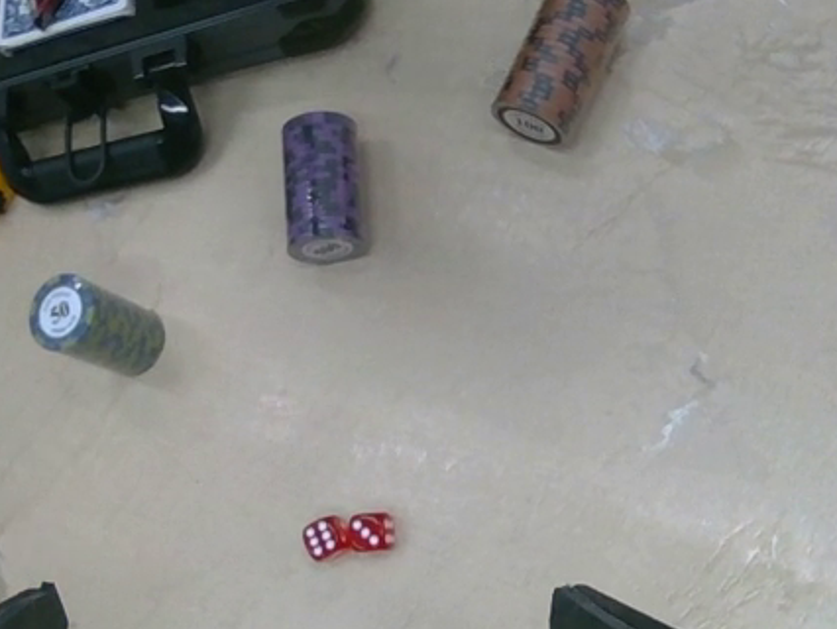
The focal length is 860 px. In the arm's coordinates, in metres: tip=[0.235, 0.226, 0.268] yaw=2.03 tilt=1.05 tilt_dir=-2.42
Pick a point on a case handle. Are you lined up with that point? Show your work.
Case handle: pixel (150, 156)
Going straight down, the gripper lands at: (548, 605)
Error right in the picture ≈ -0.199 m
Error up in the picture ≈ 0.248 m
Picture right, in the arm's axes = (cos(yaw), sin(yaw)) = (cos(2.03), sin(2.03)) = (-0.443, 0.896)
Picture up, in the arm's axes = (-sin(yaw), cos(yaw)) = (-0.896, -0.443)
Move = error right × picture right + error up × picture up = -0.199 × (-0.443, 0.896) + 0.248 × (-0.896, -0.443) = (-0.134, -0.288) m
Goal = tip + move = (0.235, 0.226) + (-0.134, -0.288) = (0.101, -0.062) m
Length of the move = √((-0.134)² + (-0.288)²) = 0.318 m
Lined up (within 0.02 m)? 0.318 ≥ 0.02, so no
